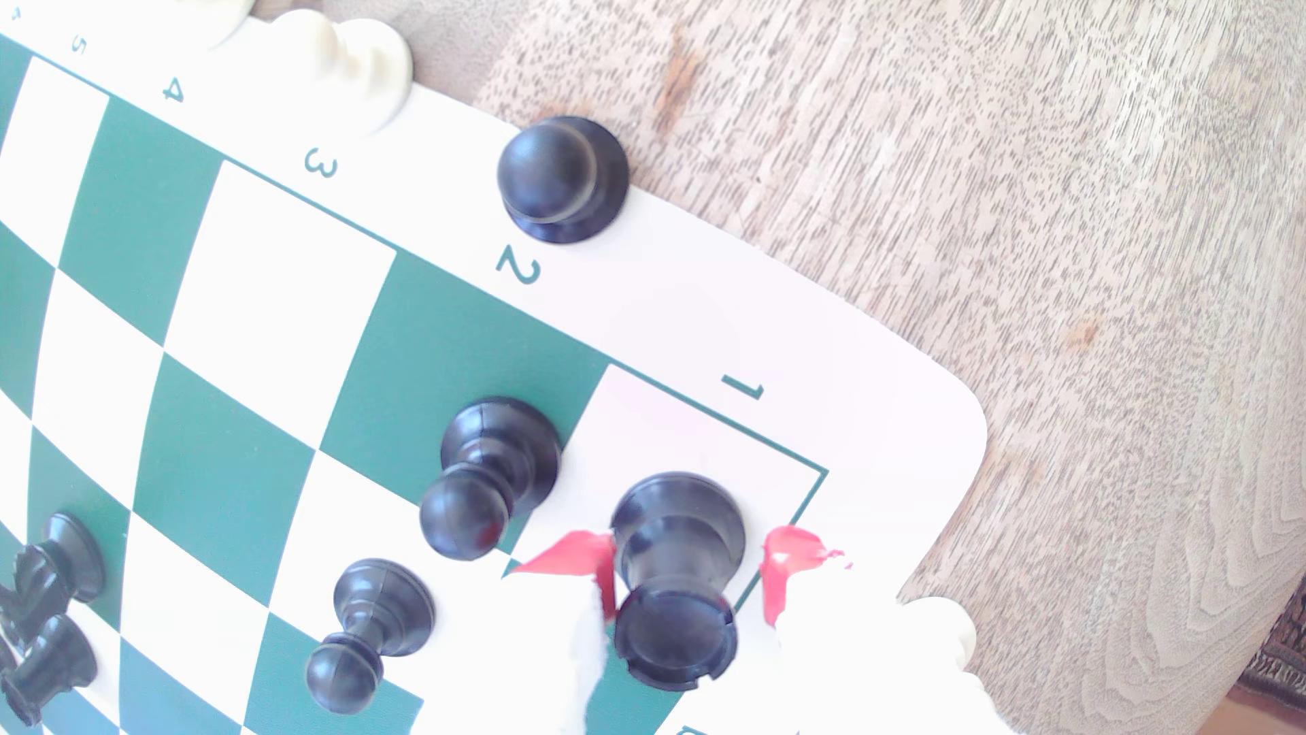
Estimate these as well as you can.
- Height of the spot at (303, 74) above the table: 0.025 m
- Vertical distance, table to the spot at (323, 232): 0.000 m
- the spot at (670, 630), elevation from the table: 0.035 m
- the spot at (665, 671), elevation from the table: 0.035 m
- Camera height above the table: 0.123 m
